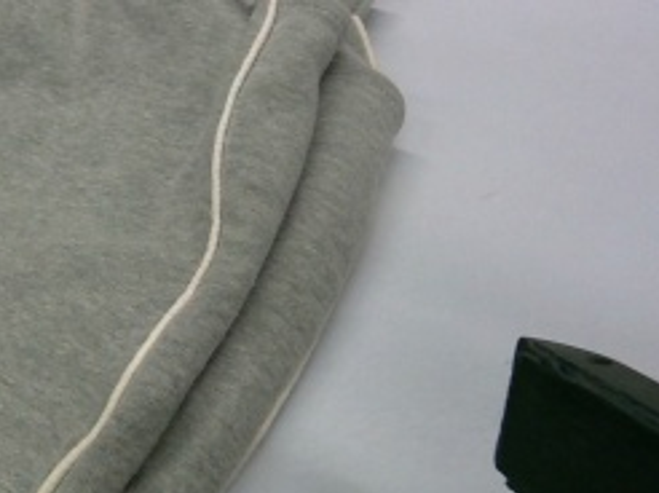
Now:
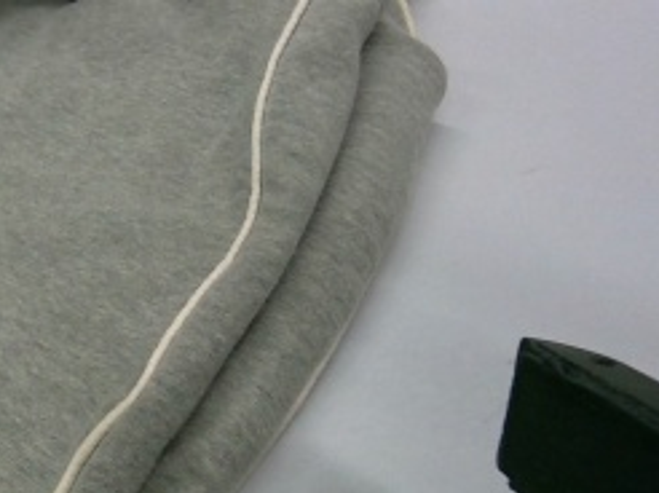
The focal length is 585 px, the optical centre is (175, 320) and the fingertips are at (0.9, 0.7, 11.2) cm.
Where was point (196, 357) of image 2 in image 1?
[156, 393]
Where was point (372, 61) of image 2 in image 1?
[331, 91]
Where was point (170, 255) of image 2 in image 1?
[132, 288]
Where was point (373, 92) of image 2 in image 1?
[332, 122]
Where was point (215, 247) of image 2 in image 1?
[177, 280]
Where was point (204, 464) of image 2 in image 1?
out of view
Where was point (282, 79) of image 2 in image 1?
[241, 112]
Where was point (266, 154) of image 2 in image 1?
[226, 186]
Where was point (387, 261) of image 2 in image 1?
[350, 286]
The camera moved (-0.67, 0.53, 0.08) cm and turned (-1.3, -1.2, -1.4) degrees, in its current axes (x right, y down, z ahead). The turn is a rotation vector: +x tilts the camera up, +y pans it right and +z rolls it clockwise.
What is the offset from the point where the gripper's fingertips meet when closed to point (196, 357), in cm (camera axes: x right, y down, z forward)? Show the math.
In image 1: (156, 393)
Lens distortion: small
Without the rotation = (156, 393) rotated by (1.3, 1.2, 1.4) degrees = (167, 379)
Shift in x = 167 − 196 = -29 px
Pixels from centre = 167 − 175 = -8 px
Depth = (focal length × move right − pixels from centre × move ahead) ÷ shift = (585 × (-0.67) − (-8) × 0.08) ÷ (-29) = (-391.95 − (-0.64)) ÷ (-29) = -391.31 ÷ (-29) = 13.5 cm
Right of the camera = (x − centre x) × depth ÷ focal length = (196 − 175) × 13.5 ÷ 585 = 0.5 cm
Down from the camera = (y − centre y) × depth ÷ focal length = (357 − 320) × 13.5 ÷ 585 = 0.9 cm
Offset = (right, down, depth) − fingertips = (0.5, 0.9, 13.5) − (0.9, 0.7, 11.2) = (-0.4, 0.2, 2.3) cm
Would the fingertips close on that exact spot? no
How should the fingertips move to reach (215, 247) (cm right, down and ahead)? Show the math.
In image 1: (177, 280)
Lens distortion: small
Without the rotation = (177, 280) rotated by (1.3, 1.2, 1.4) degrees = (190, 267)
Shift in x = 190 − 215 = -25 px
Pixels from centre = 190 − 175 = 15 px
Depth = (focal length × move right − pixels from centre × move ahead) ÷ shift = (585 × (-0.67) − 15 × 0.08) ÷ (-25) = (-391.95 − 1.2) ÷ (-25) = -393.15 ÷ (-25) = 15.7 cm
Right of the camera = (x − centre x) × depth ÷ focal length = (215 − 175) × 15.7 ÷ 585 = 1.1 cm
Down from the camera = (y − centre y) × depth ÷ focal length = (247 − 320) × 15.7 ÷ 585 = -2.0 cm
Offset = (right, down, depth) − fingertips = (1.1, -2.0, 15.7) − (0.9, 0.7, 11.2) = (0.2, -2.7, 4.5) cm
Would the fingertips close on that exact spot? no
